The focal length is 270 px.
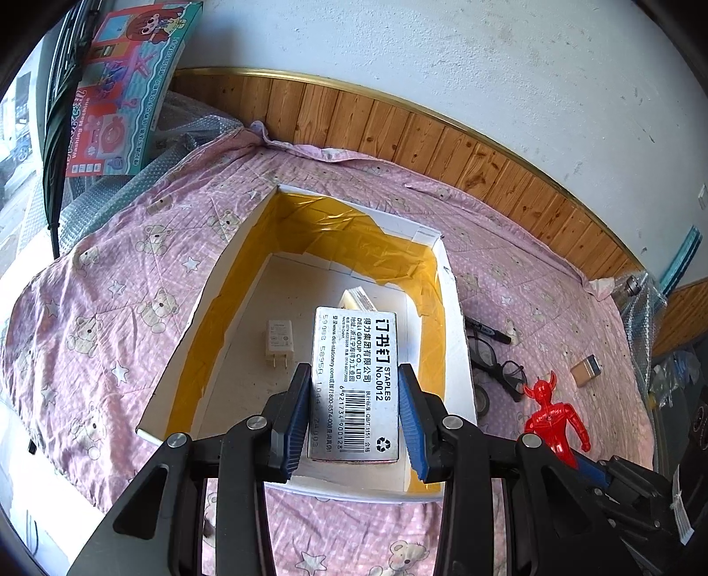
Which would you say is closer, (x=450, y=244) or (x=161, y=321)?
(x=161, y=321)

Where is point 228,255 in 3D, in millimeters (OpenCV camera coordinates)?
(-115, -41, 228)

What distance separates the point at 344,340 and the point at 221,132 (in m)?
0.624

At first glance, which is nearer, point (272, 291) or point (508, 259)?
point (272, 291)

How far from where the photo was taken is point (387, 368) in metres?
0.113

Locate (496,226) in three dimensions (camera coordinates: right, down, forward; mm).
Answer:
(401, -207, 670)

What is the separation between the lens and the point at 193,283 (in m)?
0.323

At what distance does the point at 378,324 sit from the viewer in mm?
123

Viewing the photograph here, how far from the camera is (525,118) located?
461mm

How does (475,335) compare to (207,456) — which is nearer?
(207,456)

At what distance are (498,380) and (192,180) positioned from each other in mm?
673

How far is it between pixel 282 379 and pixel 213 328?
3.73 inches

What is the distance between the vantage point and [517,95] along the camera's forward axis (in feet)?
1.395

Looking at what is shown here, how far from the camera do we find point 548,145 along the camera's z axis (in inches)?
19.21

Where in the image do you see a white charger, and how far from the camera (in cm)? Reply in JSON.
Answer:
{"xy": [279, 341], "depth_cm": 28.5}

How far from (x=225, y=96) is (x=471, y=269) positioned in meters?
0.784

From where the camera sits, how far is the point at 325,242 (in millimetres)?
365

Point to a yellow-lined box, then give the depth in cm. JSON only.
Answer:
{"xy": [456, 337], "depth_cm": 23.2}

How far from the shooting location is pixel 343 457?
0.094 metres
